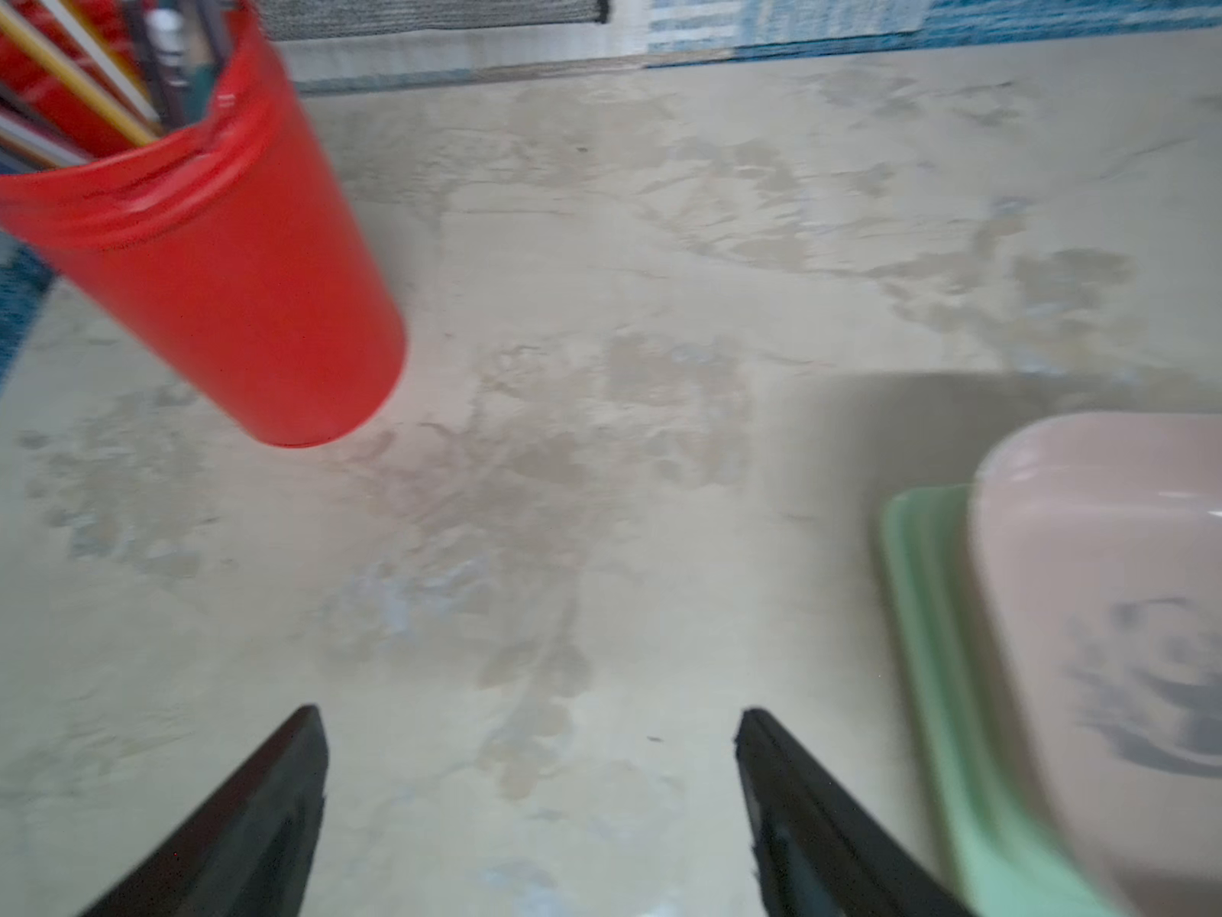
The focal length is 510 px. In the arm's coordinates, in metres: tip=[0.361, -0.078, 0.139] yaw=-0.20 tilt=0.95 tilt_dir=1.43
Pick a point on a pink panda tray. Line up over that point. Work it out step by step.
Pink panda tray: at (1129, 513)
Going straight down, the gripper lands at: (563, 733)
Offset right in the picture ~ 0.242 m
Offset up in the picture ~ 0.077 m
Picture right, in the arm's axes = (cos(yaw), sin(yaw)) = (cos(-0.20), sin(-0.20)) = (0.980, -0.199)
Picture up, in the arm's axes = (-sin(yaw), cos(yaw)) = (0.199, 0.980)
Move = offset right * picture right + offset up * picture up = 0.242 * (0.980, -0.199) + 0.077 * (0.199, 0.980) = (0.252, 0.027) m
New position = tip + move = (0.361, -0.078) + (0.252, 0.027) = (0.613, -0.051) m
Distance to move = sqrt(0.252**2 + 0.027**2) = 0.253 m
Lined up already (within 0.02 m)? 0.253 >= 0.02, so no
